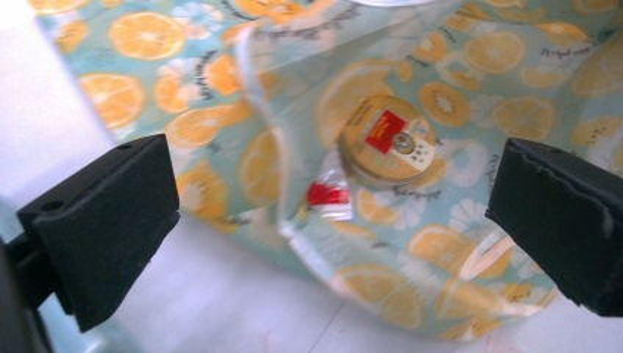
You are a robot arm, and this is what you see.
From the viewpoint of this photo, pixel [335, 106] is 0.149m away.
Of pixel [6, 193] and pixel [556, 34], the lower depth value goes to pixel [6, 193].
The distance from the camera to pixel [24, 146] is 0.195m.
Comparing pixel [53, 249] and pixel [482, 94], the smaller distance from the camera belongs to pixel [53, 249].
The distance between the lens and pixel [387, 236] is 0.214m.
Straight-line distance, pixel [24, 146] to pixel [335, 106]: 0.194m.
